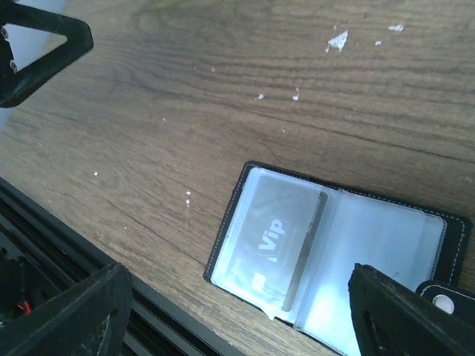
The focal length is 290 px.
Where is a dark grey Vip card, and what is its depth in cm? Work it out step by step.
Location: (279, 220)
Endpoints: (251, 294), (290, 176)
Span in pixels = √((290 − 251)² + (294 − 176)²) = 124 px
Actual span ≈ 9.0 cm
Distance = focal length × actual span ÷ span in pixels = 290 × 9.0 ÷ 124 = 21.0 cm
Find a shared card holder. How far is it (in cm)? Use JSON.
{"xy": [295, 231], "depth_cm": 20.3}
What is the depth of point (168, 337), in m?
0.244
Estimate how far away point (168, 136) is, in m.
0.299
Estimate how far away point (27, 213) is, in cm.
38.8
